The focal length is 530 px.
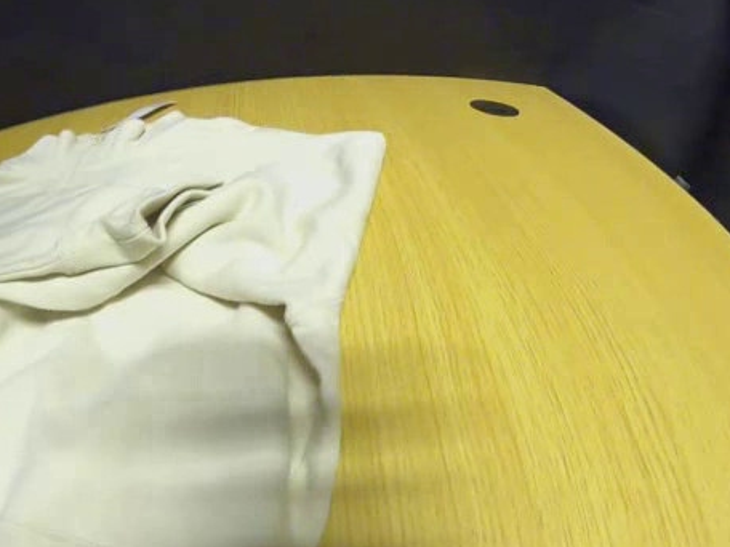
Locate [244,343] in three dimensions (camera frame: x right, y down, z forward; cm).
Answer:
(-5.8, 3.8, 24.1)

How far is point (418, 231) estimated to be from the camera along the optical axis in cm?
33.6

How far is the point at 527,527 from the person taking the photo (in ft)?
0.563

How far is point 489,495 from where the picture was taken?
0.183 metres

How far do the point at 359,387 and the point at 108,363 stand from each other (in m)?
0.127

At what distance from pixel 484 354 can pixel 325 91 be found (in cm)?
47.3

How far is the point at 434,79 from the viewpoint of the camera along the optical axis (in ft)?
2.189

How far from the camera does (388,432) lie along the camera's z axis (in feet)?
0.675

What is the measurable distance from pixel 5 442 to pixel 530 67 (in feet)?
2.556

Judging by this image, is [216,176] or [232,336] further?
[216,176]

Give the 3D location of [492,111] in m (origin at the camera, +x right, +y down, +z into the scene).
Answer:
(0.156, -0.220, 0.564)

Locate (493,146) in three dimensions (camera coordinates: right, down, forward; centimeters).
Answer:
(12.7, -14.2, 47.0)

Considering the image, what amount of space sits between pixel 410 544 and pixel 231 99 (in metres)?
0.577

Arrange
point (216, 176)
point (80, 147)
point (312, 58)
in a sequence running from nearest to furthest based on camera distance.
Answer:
point (216, 176), point (80, 147), point (312, 58)

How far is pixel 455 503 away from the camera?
0.179 m

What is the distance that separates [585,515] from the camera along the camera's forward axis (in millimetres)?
177

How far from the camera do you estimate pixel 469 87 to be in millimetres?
646

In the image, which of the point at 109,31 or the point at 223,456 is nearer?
the point at 223,456

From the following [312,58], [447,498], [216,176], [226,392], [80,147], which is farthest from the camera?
[312,58]

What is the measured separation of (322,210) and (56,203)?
19.2cm

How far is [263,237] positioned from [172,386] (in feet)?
0.384

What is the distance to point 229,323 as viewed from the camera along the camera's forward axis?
0.834 ft

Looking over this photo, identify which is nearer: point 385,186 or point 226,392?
point 226,392
